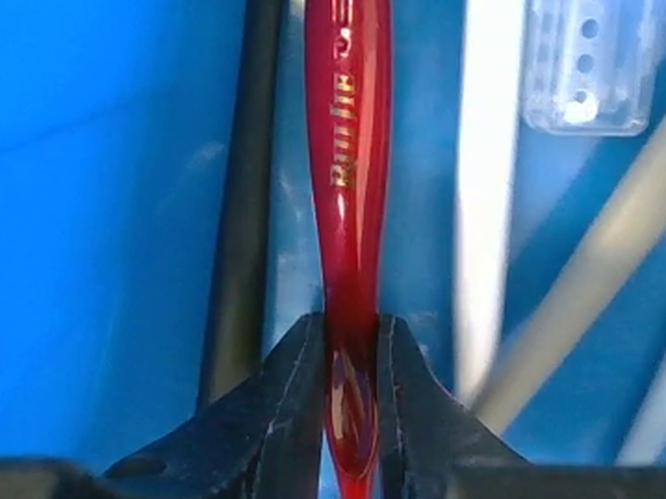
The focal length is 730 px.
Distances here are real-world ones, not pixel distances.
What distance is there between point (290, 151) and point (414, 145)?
0.023 metres

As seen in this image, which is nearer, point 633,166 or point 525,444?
point 633,166

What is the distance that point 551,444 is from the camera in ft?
0.513

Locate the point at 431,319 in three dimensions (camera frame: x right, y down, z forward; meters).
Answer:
(0.020, 0.014, 0.148)

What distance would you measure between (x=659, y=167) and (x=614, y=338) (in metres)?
0.038

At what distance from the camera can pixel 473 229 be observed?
13.2 cm

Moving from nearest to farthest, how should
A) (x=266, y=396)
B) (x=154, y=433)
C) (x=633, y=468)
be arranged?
1. (x=633, y=468)
2. (x=266, y=396)
3. (x=154, y=433)

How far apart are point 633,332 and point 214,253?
3.40 inches

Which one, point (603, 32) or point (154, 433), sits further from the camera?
point (154, 433)

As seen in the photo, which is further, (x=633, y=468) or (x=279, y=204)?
(x=279, y=204)

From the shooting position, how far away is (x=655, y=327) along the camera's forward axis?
14.6 centimetres

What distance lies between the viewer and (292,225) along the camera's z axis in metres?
0.144

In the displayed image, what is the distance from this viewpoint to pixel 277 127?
5.40 inches

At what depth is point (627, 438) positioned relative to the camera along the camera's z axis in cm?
15.3

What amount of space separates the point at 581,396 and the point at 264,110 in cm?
8.8

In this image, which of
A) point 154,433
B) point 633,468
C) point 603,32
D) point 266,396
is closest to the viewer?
point 633,468

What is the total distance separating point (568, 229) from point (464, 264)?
23 mm

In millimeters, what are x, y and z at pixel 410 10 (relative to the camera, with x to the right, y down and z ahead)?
(14, -42, 128)

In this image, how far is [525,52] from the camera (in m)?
0.125

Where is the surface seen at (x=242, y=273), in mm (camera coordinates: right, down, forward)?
(-17, 5, 141)

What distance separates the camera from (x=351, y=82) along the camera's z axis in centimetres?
11.9

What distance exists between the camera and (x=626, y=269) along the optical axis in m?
0.133
